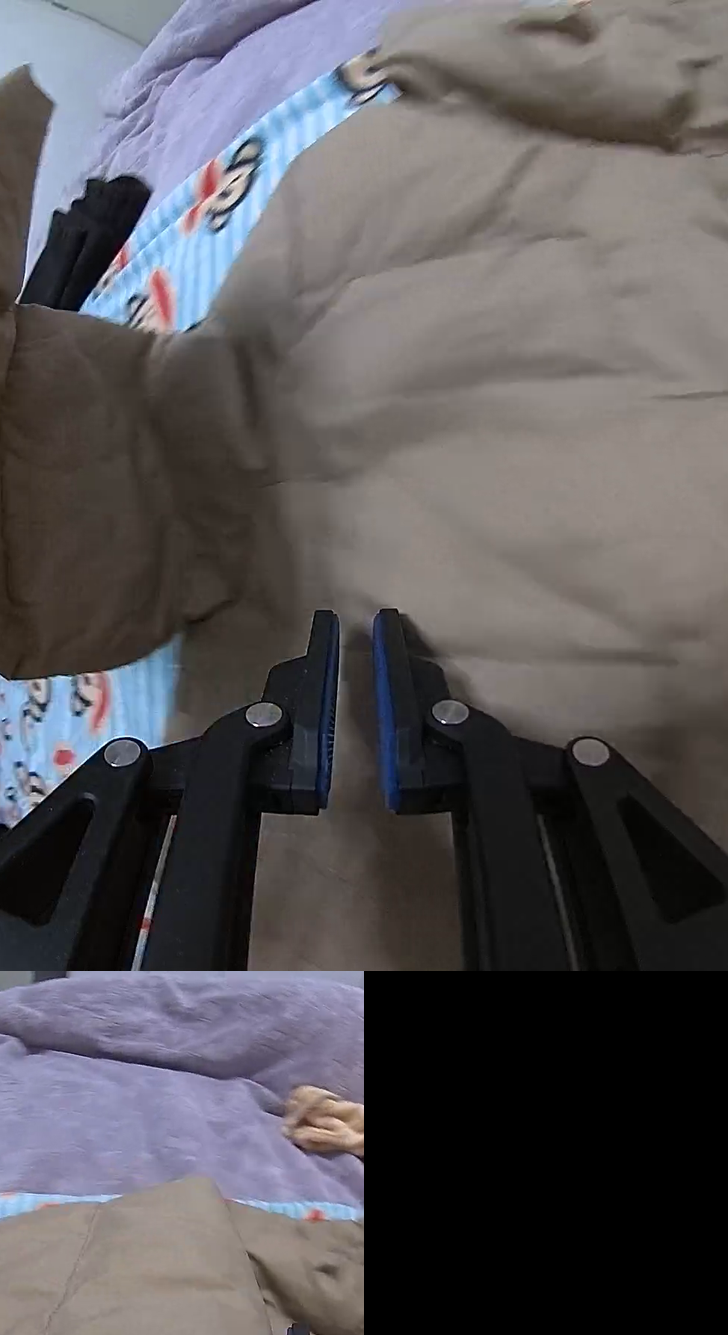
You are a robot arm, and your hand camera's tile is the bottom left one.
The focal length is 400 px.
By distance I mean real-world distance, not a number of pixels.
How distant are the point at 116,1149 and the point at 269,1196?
194 millimetres

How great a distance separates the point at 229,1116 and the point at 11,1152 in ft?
1.034

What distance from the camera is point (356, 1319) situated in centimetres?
27.8

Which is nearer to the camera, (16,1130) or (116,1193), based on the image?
(116,1193)

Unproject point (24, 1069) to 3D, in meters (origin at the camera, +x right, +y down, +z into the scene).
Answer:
(-0.267, -0.147, 0.634)

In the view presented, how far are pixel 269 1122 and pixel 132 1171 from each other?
0.874 feet

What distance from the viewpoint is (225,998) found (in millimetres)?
753

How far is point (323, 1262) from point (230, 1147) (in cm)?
25.9

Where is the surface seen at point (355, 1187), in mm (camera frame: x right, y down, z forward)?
(239, 43, 517)

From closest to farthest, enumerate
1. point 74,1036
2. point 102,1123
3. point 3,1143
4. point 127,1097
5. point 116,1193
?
point 116,1193
point 3,1143
point 102,1123
point 127,1097
point 74,1036

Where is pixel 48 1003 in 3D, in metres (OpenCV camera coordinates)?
(-0.271, -0.298, 0.728)

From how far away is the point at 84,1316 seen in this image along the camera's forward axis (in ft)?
0.274

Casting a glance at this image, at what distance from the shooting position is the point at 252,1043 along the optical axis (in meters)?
0.706

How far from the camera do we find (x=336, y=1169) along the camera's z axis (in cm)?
55.2

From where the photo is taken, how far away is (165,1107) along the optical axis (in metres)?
0.575

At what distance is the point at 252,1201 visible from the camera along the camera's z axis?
0.410 metres

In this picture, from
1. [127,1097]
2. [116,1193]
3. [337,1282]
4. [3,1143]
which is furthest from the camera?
[127,1097]

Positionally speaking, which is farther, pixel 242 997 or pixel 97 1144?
pixel 242 997

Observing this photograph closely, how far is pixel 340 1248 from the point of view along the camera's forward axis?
12.95 inches

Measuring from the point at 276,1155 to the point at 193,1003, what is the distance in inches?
15.56

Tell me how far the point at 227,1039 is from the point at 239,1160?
0.999 ft

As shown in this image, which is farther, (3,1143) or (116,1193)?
(3,1143)

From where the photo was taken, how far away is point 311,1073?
0.663m
